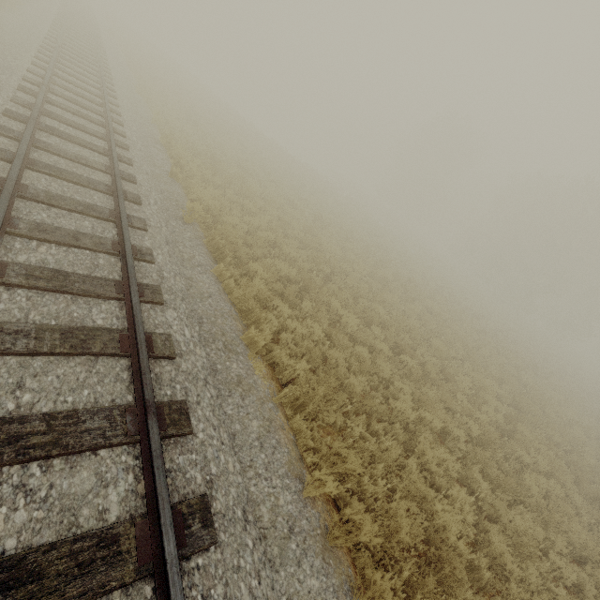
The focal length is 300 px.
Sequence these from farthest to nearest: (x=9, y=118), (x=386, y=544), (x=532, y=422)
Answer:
1. (x=532, y=422)
2. (x=9, y=118)
3. (x=386, y=544)

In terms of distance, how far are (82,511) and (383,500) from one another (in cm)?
412

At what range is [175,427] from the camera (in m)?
3.34

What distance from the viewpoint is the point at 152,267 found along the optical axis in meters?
5.30

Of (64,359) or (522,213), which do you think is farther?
(522,213)

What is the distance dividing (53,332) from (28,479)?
1564mm

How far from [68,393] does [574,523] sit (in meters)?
10.3

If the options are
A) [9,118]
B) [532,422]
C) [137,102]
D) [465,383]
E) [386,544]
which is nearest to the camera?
[386,544]

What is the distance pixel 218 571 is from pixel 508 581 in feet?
17.9

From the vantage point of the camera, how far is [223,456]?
3.51 meters

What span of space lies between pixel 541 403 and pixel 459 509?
11696 millimetres

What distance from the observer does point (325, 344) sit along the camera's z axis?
756 cm

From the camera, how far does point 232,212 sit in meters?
11.0

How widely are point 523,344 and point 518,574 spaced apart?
77.3 feet

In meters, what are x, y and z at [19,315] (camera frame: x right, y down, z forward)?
(-3.15, 0.17, 3.37)

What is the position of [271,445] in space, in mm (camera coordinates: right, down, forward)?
(-390, 1987, 4090)

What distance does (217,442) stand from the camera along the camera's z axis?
3.56 m

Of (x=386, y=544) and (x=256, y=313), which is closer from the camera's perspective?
(x=386, y=544)

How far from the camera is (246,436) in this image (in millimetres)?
3986

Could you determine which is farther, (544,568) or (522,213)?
(522,213)
